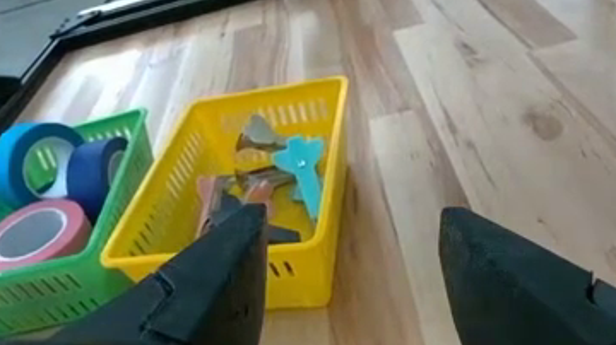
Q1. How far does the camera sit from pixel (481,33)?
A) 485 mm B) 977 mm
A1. A) 485 mm

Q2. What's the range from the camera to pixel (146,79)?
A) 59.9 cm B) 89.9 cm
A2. A) 59.9 cm

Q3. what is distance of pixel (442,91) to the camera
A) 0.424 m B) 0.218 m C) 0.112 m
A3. A) 0.424 m

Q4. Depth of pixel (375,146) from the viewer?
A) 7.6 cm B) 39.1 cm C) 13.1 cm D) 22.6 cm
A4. B) 39.1 cm

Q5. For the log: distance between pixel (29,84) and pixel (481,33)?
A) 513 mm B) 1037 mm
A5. A) 513 mm

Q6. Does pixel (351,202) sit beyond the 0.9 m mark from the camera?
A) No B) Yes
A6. A) No

